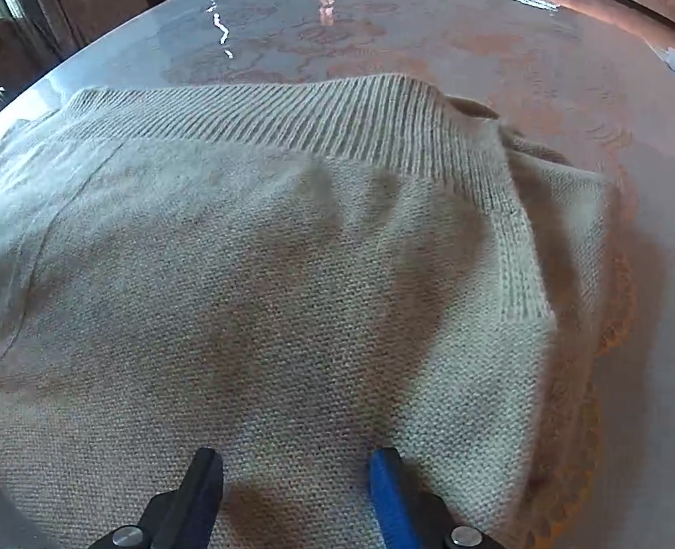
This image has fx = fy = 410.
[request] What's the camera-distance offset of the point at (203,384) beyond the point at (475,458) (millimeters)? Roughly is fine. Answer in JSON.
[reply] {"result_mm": 24}
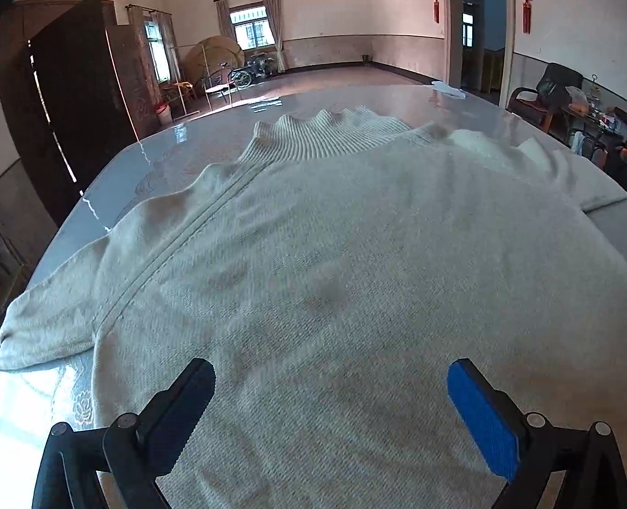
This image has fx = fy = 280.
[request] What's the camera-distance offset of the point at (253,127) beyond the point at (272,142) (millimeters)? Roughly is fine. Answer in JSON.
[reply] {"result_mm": 102}
